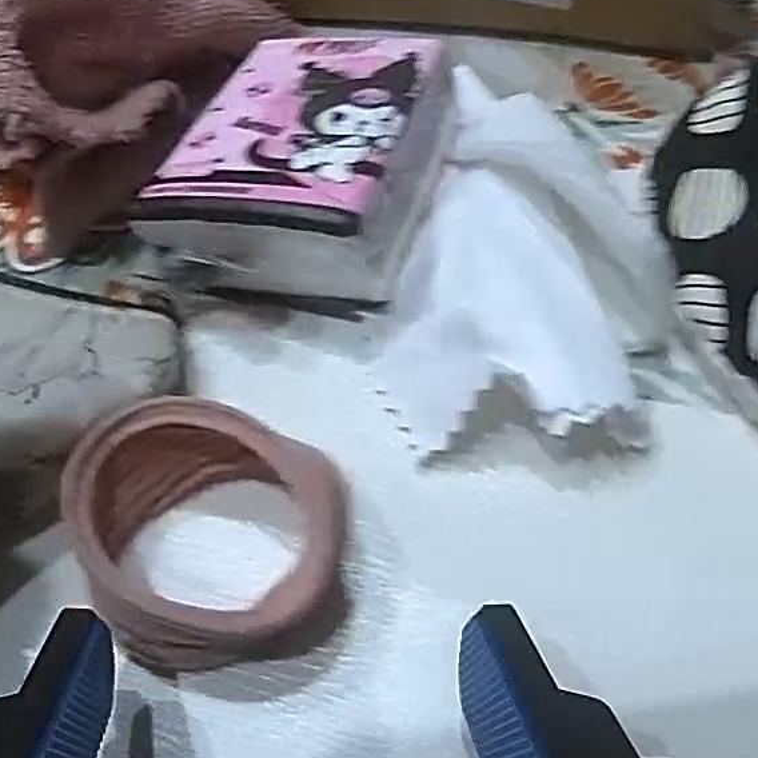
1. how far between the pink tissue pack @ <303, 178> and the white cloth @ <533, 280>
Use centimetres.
4.9
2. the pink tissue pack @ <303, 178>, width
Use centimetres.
5.8
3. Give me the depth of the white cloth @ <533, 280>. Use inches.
6.1
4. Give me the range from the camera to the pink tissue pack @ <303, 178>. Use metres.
0.156
